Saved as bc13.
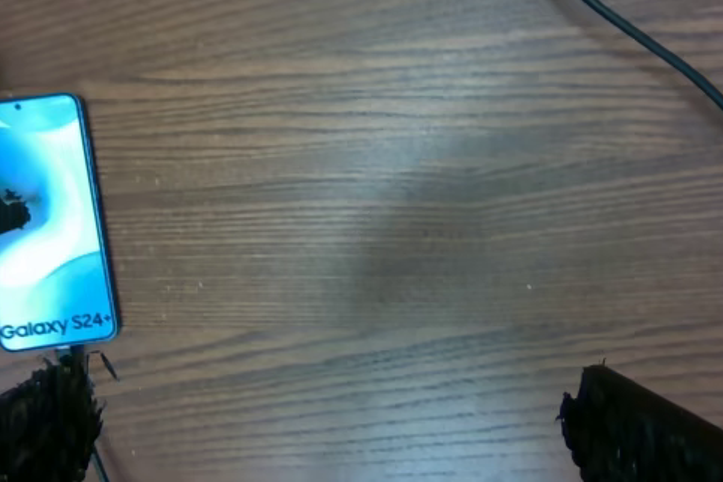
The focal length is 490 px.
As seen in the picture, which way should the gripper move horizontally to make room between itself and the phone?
right
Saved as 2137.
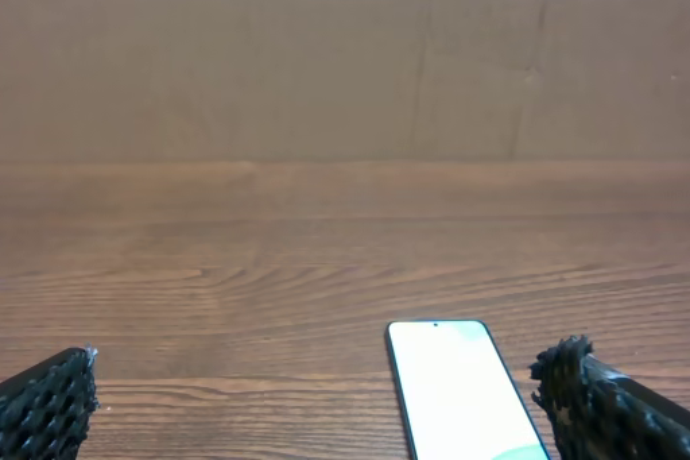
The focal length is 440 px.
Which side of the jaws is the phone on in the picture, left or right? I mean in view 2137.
right
